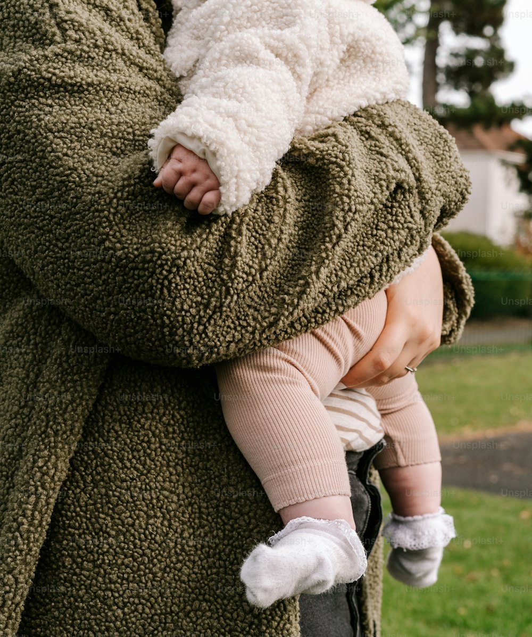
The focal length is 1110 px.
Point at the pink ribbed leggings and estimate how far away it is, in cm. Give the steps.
Pixel: (302, 419)
Edge pixels: (227, 426), (416, 390)
Span in pixels = √((416 - 227)² + (426 - 390)²) = 192 px
Actual span ≈ 15.9 cm
Distance = focal length × actual span / span in pixels = 1110 × 15.9 / 192 = 91.9 cm
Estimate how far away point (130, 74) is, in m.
0.90
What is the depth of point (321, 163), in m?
0.91
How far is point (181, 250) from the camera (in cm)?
84.4
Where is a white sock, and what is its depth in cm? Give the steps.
Pixel: (302, 560)
Edge pixels: (242, 581), (360, 542)
Span in pixels = √((360 - 242)² + (581 - 542)²) = 124 px
Actual span ≈ 9.6 cm
Distance = focal length × actual span / span in pixels = 1110 × 9.6 / 124 = 85.9 cm
